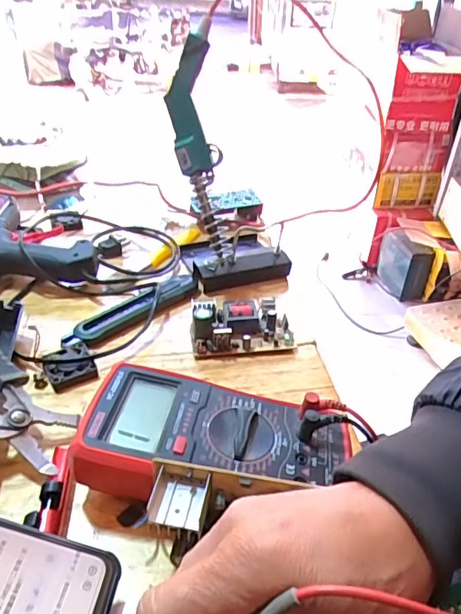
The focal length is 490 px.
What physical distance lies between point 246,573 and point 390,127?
57.32 inches

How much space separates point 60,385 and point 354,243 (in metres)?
1.36

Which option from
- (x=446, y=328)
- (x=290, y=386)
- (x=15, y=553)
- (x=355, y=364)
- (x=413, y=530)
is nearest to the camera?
(x=413, y=530)

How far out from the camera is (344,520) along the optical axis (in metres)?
0.21

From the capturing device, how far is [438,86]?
1363 mm

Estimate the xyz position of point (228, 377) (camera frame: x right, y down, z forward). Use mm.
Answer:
(-2, 64, 442)

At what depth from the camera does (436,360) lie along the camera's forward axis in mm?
1285

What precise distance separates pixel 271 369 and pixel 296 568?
0.873 feet

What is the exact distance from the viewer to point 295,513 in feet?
0.70

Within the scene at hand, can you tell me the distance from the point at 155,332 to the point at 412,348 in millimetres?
1004

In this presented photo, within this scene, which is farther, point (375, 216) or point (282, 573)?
point (375, 216)

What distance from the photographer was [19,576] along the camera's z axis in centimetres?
25.3

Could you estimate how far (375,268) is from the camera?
1.64 metres

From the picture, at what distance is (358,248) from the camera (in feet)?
5.28

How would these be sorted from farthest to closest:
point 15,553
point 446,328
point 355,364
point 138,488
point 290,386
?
point 355,364, point 446,328, point 290,386, point 138,488, point 15,553

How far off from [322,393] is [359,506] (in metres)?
0.22

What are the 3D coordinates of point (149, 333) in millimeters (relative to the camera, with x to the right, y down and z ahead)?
(-80, 26, 486)

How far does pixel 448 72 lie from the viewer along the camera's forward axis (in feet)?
4.29

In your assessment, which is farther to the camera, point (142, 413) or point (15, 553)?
point (142, 413)

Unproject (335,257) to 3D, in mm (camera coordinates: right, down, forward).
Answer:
(354, -167, 1667)

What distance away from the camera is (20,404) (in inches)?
14.33

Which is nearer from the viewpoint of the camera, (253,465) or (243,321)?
(253,465)

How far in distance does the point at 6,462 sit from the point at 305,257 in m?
1.45
